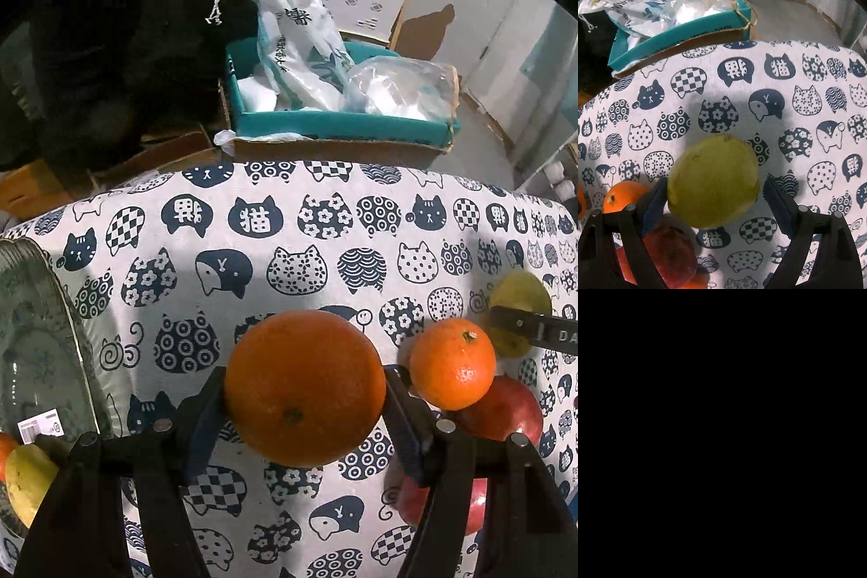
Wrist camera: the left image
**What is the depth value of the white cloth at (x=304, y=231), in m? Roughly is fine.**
I'd say 0.19 m.

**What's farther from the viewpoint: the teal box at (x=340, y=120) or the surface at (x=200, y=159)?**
The farther one is the surface at (x=200, y=159).

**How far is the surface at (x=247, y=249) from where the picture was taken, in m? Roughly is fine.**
0.18 m, roughly.

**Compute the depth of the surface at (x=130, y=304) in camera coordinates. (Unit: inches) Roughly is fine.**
It's about 6 in away.

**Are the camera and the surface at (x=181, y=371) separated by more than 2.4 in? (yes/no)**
yes

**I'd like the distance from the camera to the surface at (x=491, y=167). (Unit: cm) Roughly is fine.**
The surface at (x=491, y=167) sits about 90 cm away.

